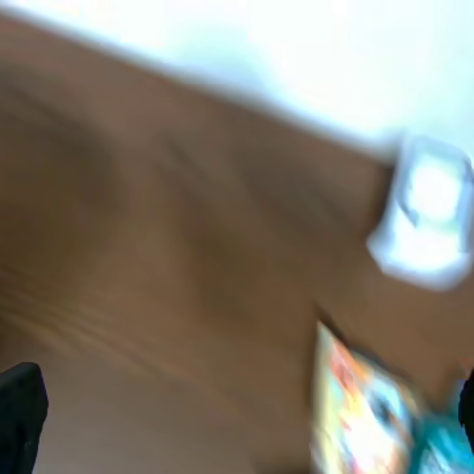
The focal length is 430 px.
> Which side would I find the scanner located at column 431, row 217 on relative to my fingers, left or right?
right
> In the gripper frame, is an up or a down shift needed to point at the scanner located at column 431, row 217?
down
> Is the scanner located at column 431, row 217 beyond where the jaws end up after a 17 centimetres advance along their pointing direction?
yes
